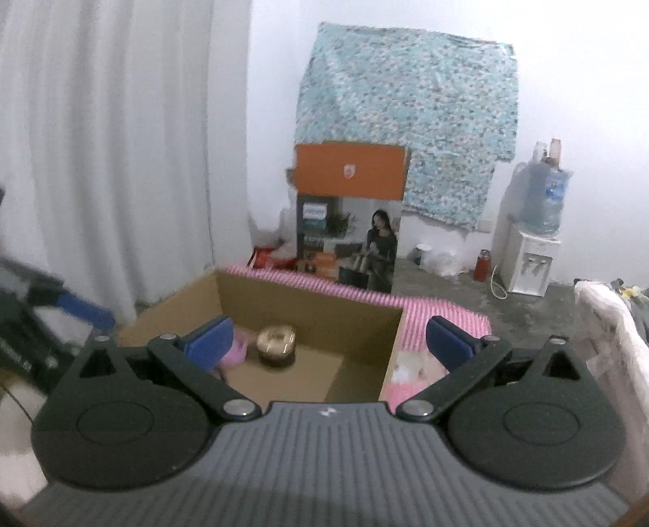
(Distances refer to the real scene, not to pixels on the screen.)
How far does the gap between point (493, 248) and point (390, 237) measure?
3.017 feet

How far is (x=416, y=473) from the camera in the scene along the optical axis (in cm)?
3.7

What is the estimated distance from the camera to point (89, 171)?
91.2 centimetres

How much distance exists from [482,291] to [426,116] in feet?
3.534

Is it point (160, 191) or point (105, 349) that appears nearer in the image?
point (105, 349)

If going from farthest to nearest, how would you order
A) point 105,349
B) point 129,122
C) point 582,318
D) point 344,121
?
point 344,121
point 129,122
point 582,318
point 105,349

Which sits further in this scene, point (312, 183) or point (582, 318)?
point (312, 183)

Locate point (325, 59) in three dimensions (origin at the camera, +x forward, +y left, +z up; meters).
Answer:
(1.688, 0.021, 1.242)

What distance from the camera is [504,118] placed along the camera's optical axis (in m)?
1.452

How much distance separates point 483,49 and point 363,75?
782mm

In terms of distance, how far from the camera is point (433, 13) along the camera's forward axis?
1344 millimetres

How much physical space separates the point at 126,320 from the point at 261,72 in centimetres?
141.9

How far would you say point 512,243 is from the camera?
1.581 metres

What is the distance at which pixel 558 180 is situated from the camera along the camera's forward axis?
4.117ft

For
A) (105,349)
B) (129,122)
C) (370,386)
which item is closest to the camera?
(105,349)

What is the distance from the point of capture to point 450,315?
56.5 cm

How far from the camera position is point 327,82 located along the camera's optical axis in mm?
1741

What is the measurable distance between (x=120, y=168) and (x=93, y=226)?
27.5 cm

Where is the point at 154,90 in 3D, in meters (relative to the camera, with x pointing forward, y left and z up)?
(1.081, 0.804, 0.742)

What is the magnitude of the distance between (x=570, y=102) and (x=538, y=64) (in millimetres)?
300

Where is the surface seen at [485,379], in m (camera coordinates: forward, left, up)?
(0.065, -0.040, -0.033)

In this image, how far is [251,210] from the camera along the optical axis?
1.600m

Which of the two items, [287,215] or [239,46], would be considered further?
[287,215]
